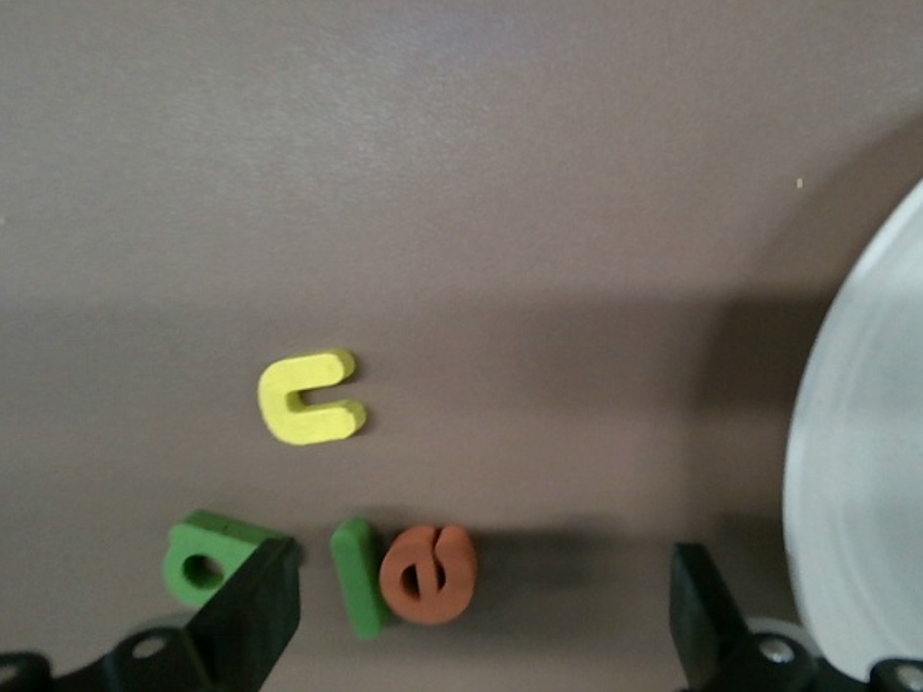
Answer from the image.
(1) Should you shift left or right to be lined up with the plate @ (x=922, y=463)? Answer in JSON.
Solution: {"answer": "right"}
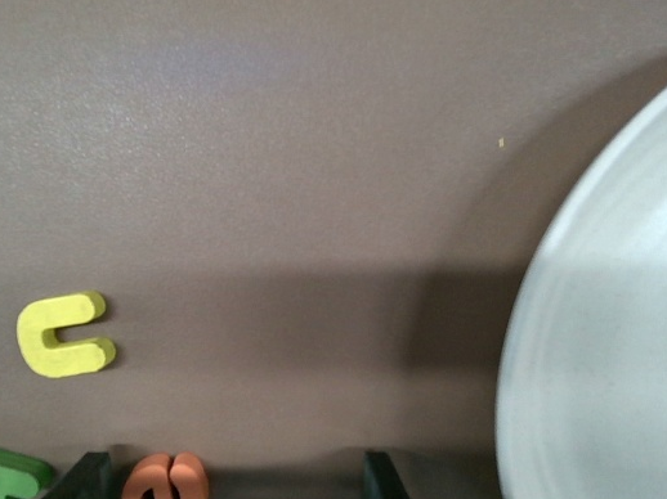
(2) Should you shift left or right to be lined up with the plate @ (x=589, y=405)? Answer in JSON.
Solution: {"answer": "right"}
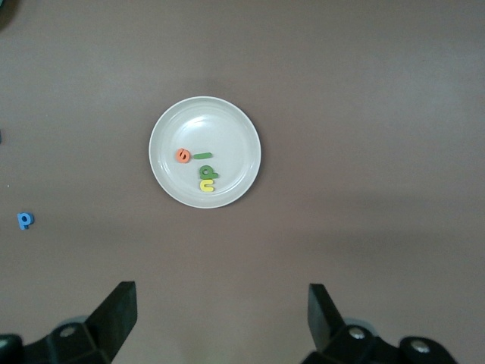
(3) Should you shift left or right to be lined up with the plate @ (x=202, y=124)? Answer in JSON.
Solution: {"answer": "left"}
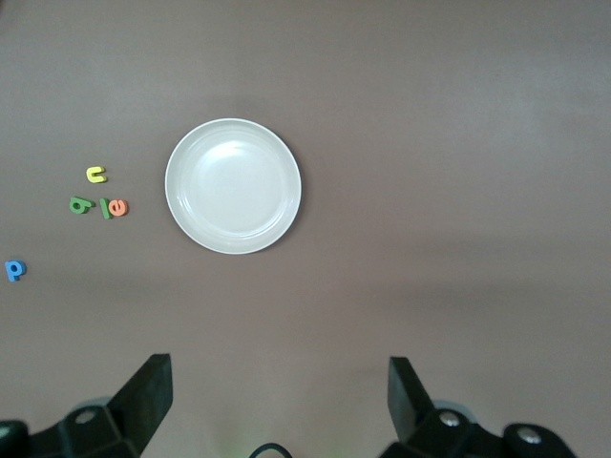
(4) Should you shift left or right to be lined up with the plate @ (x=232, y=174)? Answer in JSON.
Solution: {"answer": "left"}
